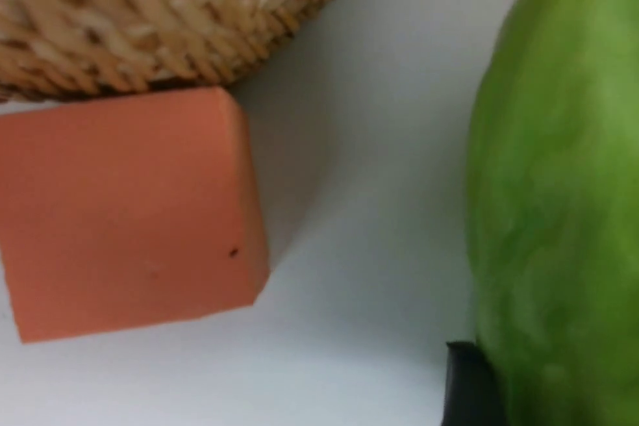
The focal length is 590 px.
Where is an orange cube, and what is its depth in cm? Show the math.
Position in the image: (125, 208)
Opposite edges: (108, 98), (142, 326)
Size in pixels = √((142 - 108)² + (326 - 98)²) = 231 px
True size ≈ 3.3 cm
Distance from the camera = focal length × true size / size in pixels = 590 × 3.3 / 231 = 8.4 cm
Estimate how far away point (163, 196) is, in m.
0.086
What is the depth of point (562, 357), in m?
0.088
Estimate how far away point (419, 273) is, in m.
0.131
